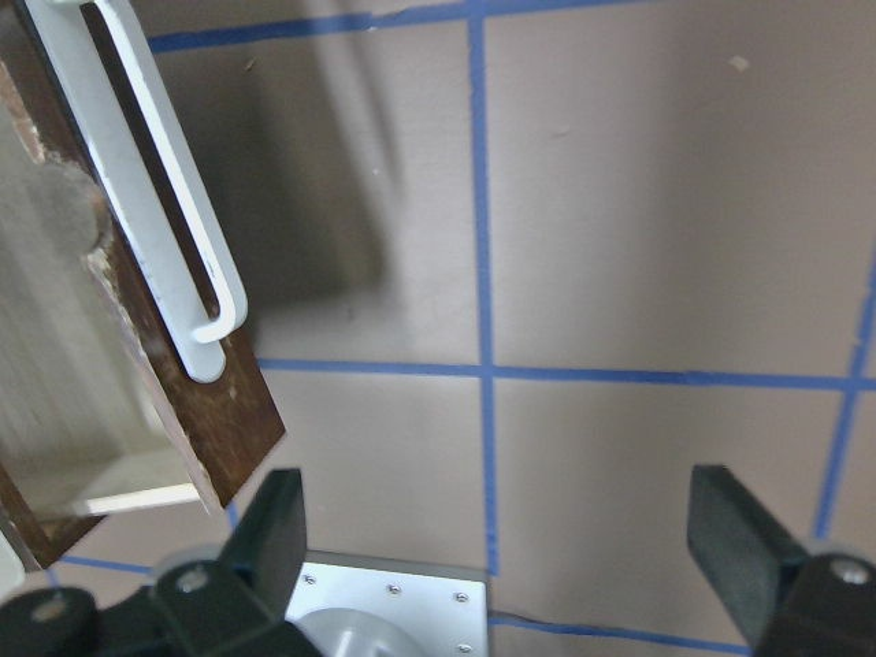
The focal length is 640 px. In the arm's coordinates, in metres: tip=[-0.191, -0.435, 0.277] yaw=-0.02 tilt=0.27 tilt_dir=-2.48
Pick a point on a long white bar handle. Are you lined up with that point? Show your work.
Long white bar handle: pixel (59, 21)
Going straight down, the gripper lands at: (568, 228)
Offset right in the picture: about -0.204 m
Offset up in the picture: about 0.119 m
Picture right, in the arm's axes = (cos(yaw), sin(yaw)) = (cos(-0.02), sin(-0.02)) = (1.000, -0.020)
Picture up, in the arm's axes = (-sin(yaw), cos(yaw)) = (0.020, 1.000)
Move = offset right * picture right + offset up * picture up = -0.204 * (1.000, -0.020) + 0.119 * (0.020, 1.000) = (-0.202, 0.123) m
Target = tip + move = (-0.191, -0.435) + (-0.202, 0.123) = (-0.393, -0.312) m
Distance to move = sqrt((-0.202)^2 + 0.123^2) = 0.237 m
Lined up (within 0.02 m)? 0.237 >= 0.02, so no
